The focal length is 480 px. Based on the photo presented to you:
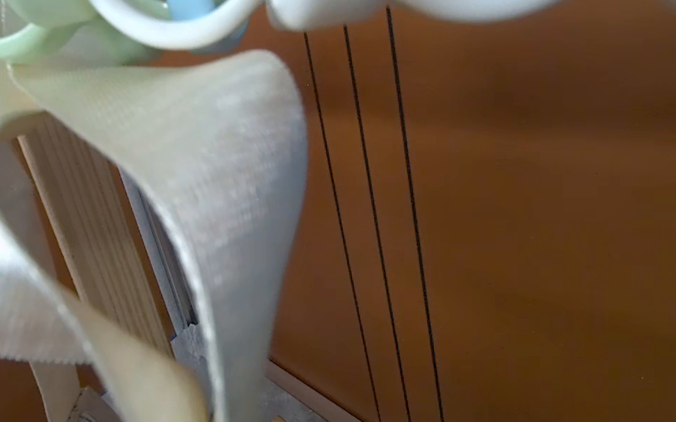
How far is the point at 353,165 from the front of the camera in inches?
15.89

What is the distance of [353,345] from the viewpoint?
1.721ft

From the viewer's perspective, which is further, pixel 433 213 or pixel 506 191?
pixel 433 213

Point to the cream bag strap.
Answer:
(205,156)

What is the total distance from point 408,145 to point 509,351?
15.9 cm

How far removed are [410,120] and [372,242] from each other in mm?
118

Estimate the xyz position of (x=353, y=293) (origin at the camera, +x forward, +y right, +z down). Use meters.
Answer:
(0.483, 0.009, 0.071)

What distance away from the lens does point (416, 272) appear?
1.381 ft

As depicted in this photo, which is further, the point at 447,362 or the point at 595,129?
the point at 447,362

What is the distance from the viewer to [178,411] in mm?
64

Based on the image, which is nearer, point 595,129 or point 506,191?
point 595,129

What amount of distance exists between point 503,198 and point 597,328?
90mm

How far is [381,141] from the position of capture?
37.5 cm

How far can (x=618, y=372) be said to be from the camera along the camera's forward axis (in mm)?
359

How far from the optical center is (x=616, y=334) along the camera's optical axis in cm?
34.7

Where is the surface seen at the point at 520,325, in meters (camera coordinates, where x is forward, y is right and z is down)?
(0.385, 0.118, 0.071)

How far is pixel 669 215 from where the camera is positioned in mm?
296

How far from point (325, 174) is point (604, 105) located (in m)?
0.203
